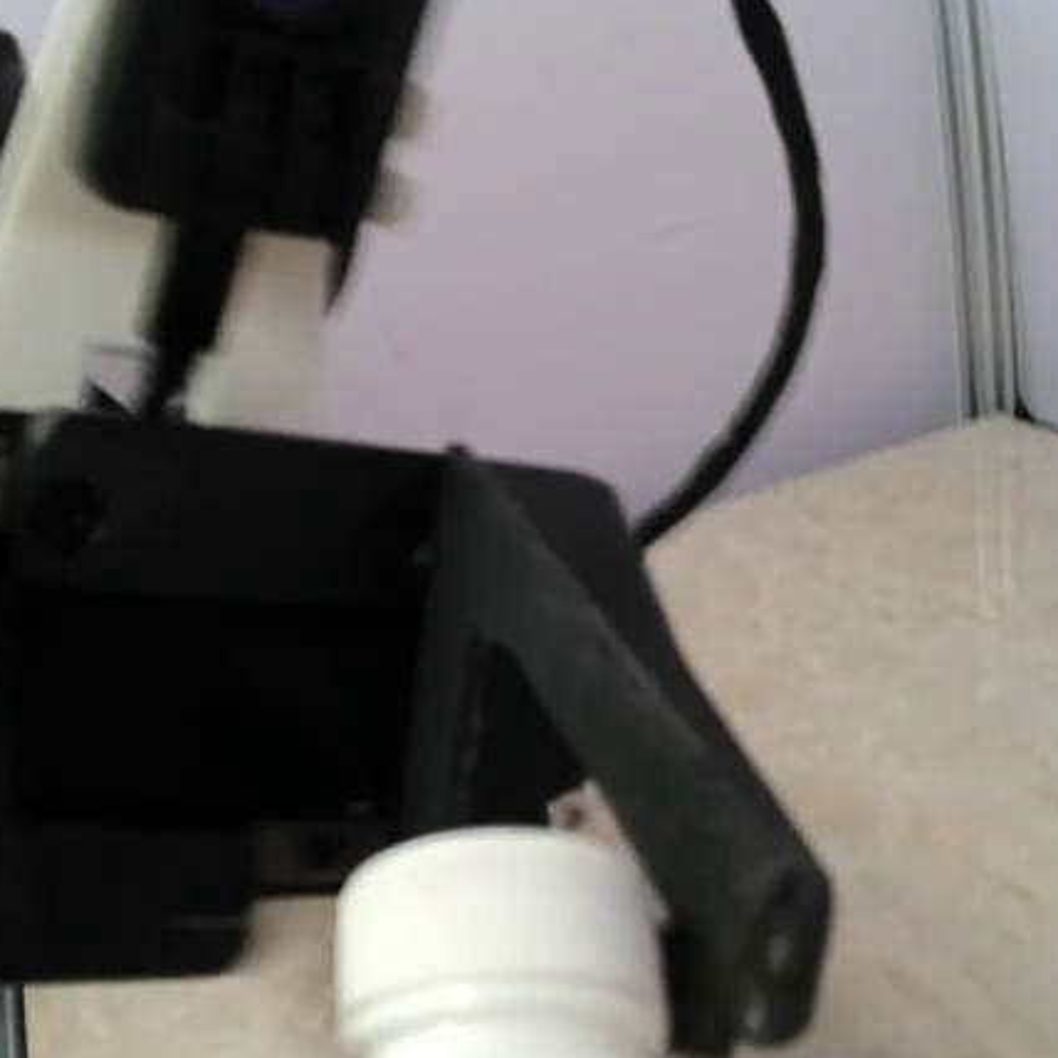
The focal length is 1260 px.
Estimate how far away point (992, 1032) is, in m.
0.375
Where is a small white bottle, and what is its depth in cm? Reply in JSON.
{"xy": [500, 960], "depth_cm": 8.4}
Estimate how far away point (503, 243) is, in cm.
76.8
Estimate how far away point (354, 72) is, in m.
0.141
